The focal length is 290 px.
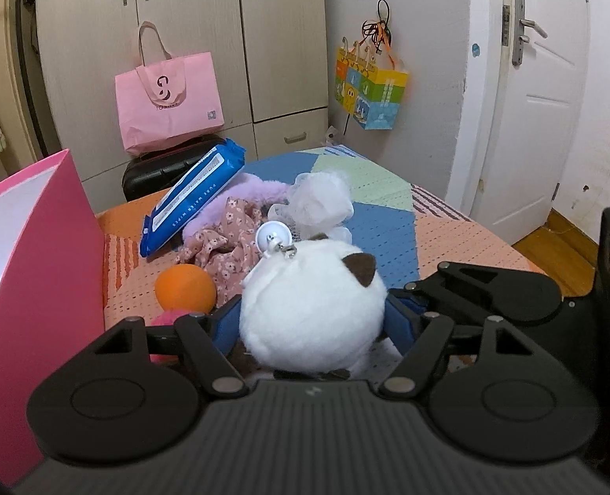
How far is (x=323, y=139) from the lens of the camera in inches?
48.48

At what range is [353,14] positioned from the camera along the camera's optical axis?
79.0cm

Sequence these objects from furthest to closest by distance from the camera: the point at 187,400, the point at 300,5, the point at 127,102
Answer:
the point at 300,5
the point at 127,102
the point at 187,400

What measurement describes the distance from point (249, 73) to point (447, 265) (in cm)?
100.6

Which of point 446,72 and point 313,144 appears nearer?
point 446,72

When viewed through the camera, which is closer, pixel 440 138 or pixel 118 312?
pixel 118 312

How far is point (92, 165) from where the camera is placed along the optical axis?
77.8 centimetres

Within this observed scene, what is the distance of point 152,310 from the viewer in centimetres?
20.5

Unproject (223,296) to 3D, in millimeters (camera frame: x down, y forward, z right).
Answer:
(35, 198, -57)

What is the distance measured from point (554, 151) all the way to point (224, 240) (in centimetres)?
137.0

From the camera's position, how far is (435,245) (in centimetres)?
24.8

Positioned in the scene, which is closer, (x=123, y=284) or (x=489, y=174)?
(x=123, y=284)

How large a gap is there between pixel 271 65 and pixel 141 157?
566mm

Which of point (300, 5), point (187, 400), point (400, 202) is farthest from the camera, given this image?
point (300, 5)

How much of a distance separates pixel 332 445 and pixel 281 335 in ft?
0.270

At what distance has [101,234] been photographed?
26.7 cm

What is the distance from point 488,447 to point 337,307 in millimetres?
95

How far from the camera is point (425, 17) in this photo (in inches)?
21.85

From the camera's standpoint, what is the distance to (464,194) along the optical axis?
0.795m

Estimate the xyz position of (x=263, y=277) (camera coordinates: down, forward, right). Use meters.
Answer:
(0.014, 0.141, -0.020)

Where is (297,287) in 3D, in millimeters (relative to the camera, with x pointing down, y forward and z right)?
(18, 133, -4)

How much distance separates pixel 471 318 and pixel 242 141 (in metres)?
1.070

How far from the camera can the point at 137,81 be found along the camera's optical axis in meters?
0.666
